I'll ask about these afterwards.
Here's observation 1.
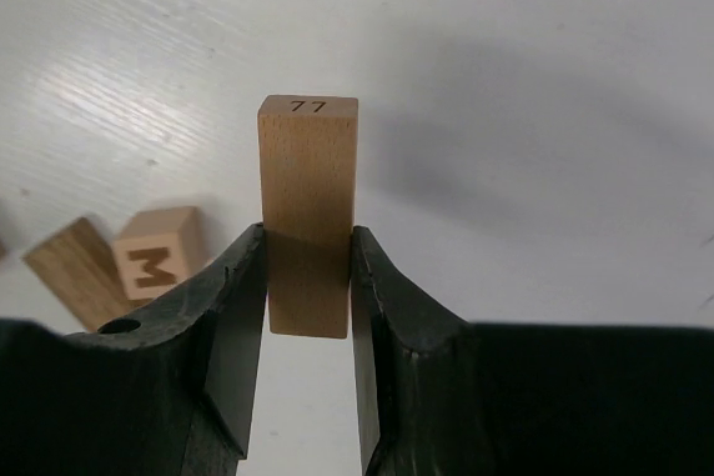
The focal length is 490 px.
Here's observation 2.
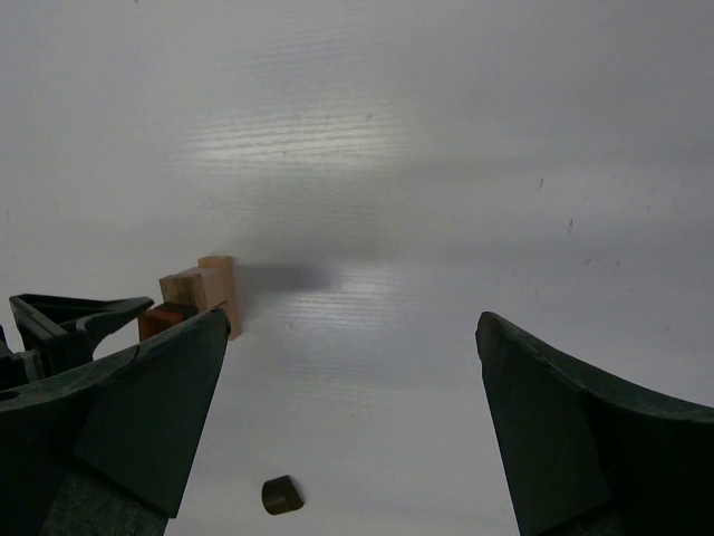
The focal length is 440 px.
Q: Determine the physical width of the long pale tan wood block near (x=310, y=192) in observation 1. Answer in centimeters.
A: 2.4 cm
